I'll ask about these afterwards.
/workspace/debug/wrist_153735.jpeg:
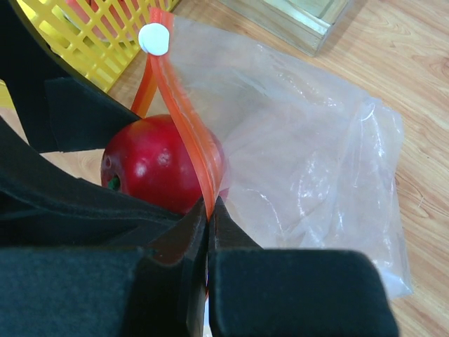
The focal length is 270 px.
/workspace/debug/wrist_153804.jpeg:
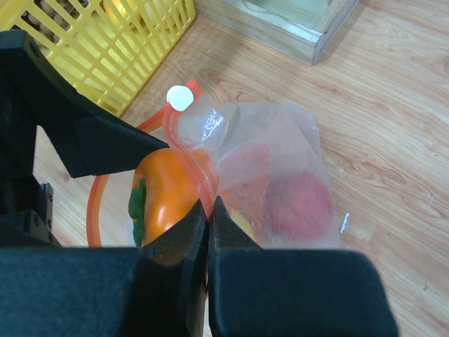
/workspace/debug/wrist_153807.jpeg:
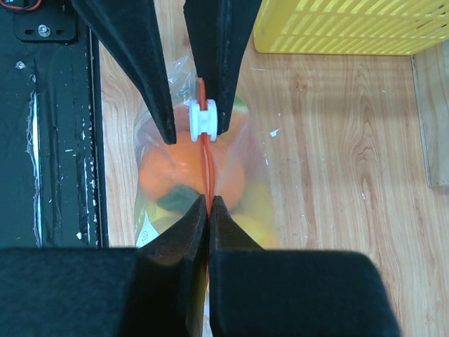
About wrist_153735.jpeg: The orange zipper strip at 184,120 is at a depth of 5.4 inches.
